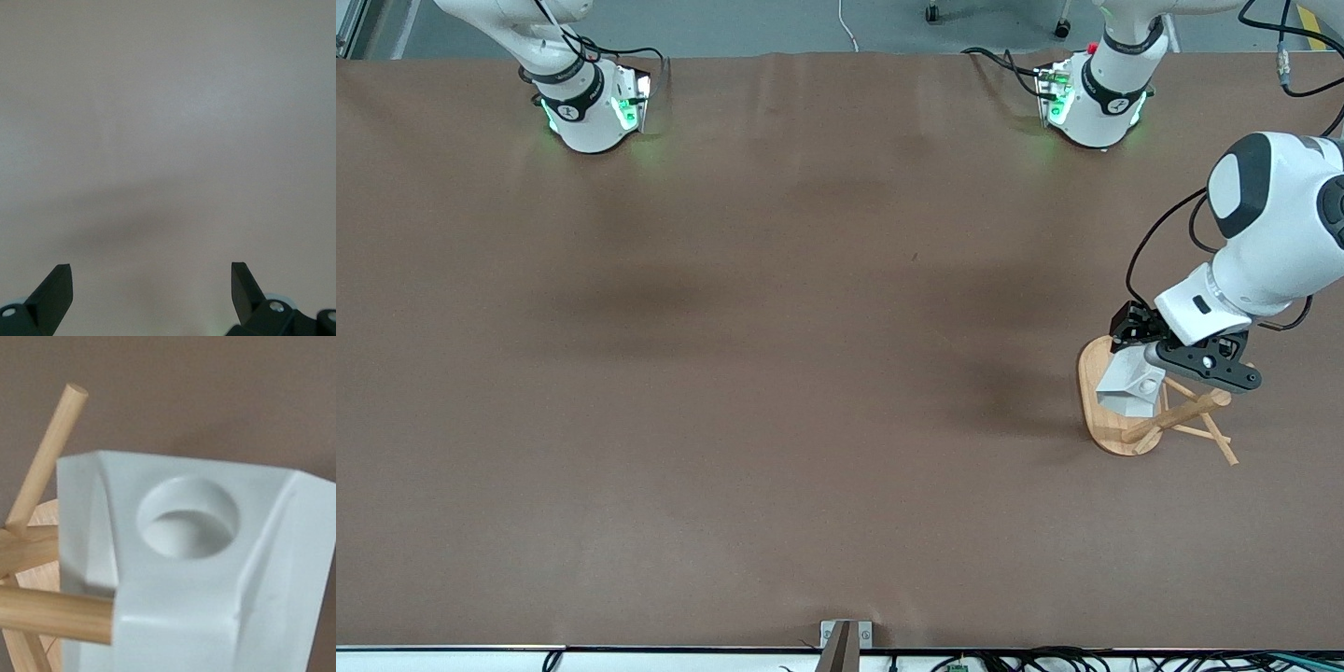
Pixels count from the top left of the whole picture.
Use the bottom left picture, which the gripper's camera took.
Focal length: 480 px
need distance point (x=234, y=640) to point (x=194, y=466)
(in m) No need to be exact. About 0.04 m.
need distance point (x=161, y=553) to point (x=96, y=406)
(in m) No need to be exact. About 0.29 m.
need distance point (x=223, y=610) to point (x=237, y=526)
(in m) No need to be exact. About 0.02 m.
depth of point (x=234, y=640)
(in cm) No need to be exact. About 9 cm.
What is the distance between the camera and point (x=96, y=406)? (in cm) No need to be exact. About 38 cm.
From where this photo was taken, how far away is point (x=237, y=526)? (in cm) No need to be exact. About 10 cm.
